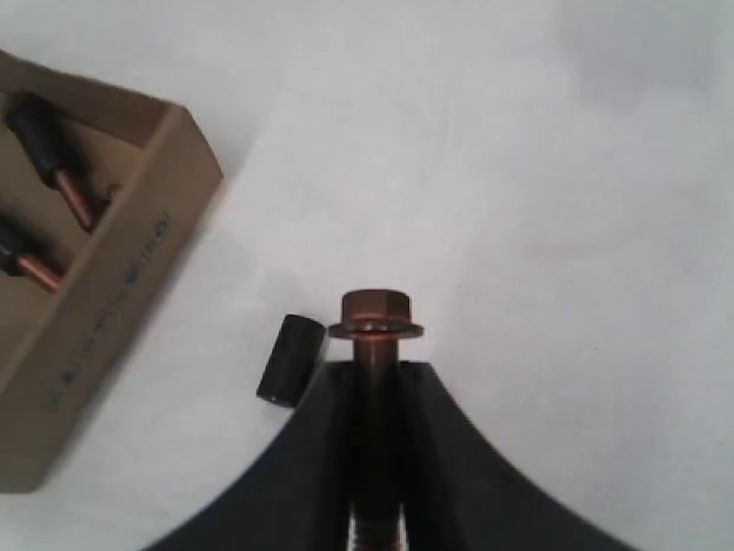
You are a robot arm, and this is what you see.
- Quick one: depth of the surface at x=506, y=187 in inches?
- Approximately 10.7 in.
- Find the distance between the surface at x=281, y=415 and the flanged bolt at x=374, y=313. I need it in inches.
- Around 5.8 in, point to point.
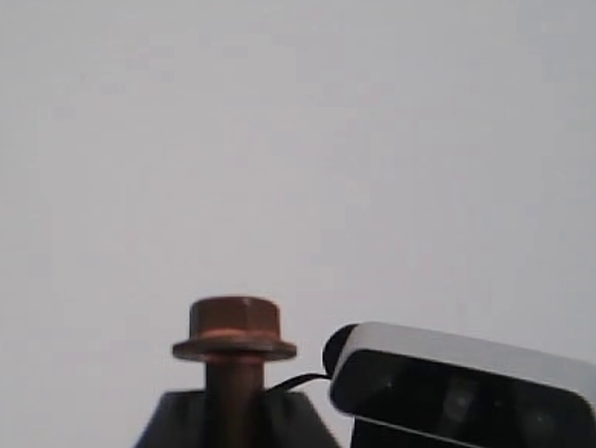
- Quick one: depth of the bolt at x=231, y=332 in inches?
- Approximately 4.4 in.
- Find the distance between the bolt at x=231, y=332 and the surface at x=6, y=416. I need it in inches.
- Around 26.6 in, point to point.
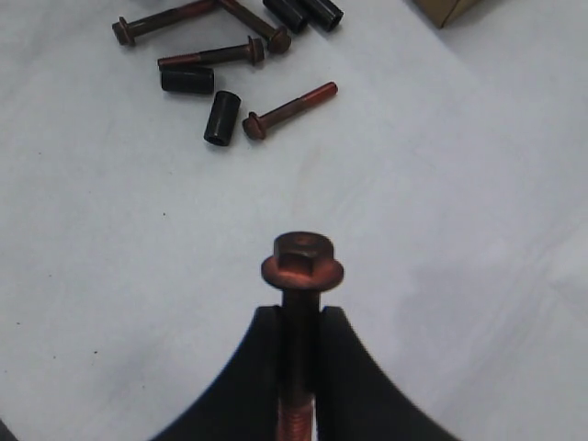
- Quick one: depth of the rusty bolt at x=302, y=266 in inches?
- Approximately 3.9 in.
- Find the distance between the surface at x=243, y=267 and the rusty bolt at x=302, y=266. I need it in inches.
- Around 7.8 in, point to point.
